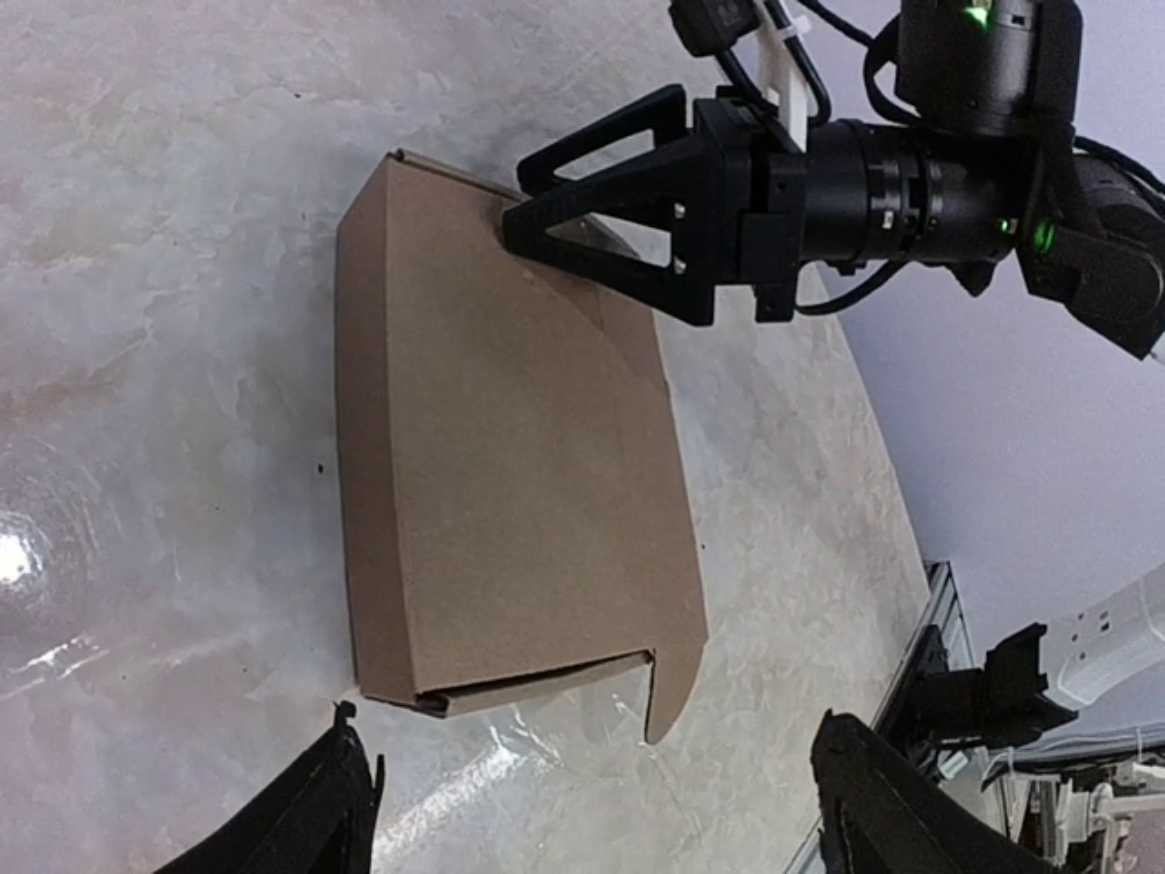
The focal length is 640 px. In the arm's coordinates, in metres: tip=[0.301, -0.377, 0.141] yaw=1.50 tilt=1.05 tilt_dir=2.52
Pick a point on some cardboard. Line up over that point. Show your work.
Cardboard: at (519, 545)
Where the gripper would land: (314, 709)
Error right in the image ≈ 0.044 m
Error up in the image ≈ 0.055 m
Image right, in the arm's axes = (cos(yaw), sin(yaw)) = (cos(1.50), sin(1.50)) = (0.071, 0.997)
Image up, in the arm's axes = (-sin(yaw), cos(yaw)) = (-0.997, 0.071)
Move = error right × image right + error up × image up = 0.044 × (0.071, 0.997) + 0.055 × (-0.997, 0.071) = (-0.052, 0.048) m
New position = tip + move = (0.301, -0.377) + (-0.052, 0.048) = (0.249, -0.329) m
Length of the move = √((-0.052)² + 0.048²) = 0.071 m
Lined up before the move (within 0.02 m)? 0.071 ≥ 0.02, so no
